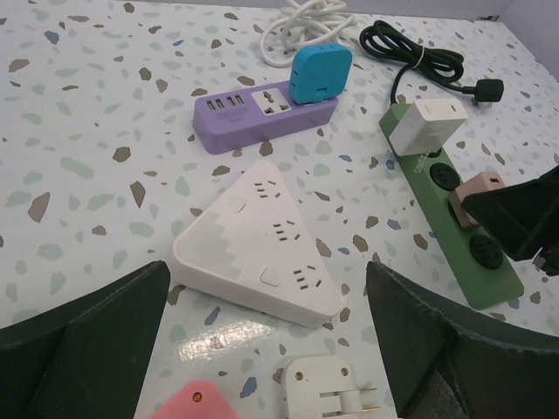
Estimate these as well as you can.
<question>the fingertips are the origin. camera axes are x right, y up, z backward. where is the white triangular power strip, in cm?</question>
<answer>[-1.8, -0.6, -10.3]</answer>
